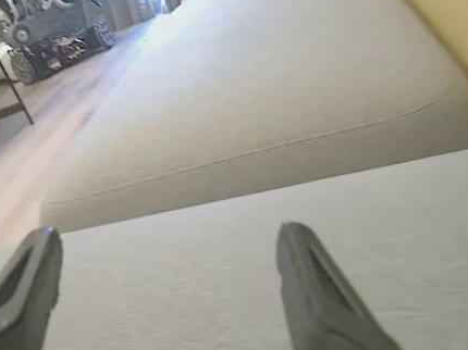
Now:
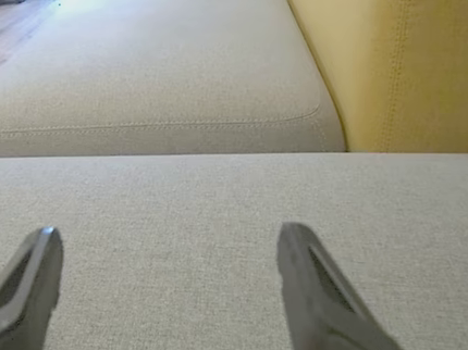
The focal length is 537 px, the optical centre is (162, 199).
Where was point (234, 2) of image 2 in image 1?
out of view
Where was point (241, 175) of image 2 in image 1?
[369, 205]
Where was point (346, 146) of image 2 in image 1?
out of view
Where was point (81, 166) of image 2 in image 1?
[173, 226]
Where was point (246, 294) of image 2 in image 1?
out of view
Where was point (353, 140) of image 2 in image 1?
out of view
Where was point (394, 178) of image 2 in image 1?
out of view
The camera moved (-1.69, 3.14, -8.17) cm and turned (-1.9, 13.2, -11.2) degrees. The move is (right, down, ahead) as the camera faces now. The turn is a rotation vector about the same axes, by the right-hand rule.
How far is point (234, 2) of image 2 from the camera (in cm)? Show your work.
Match in image 1: out of view, so can't triangulate
Depth by eye: about 111.7 cm
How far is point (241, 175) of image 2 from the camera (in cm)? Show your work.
Match in image 1: (369, 205)
Lens distortion: small
Corrected for the turn = (369, 205) rotated by (1.9, -13.2, 11.2) degrees = (234, 214)
Parallax in y = 214 - 175 = 39 px
Pixels from centre = 214 - 199 = 15 px
Depth = (focal length * move down - pixels from centre * move ahead) / parallax = (537 * 3.14 - 15 * (-8.17)) / 39 = (1686.18 - (-122.55)) / 39 = 1808.73 / 39 = 46.4 cm
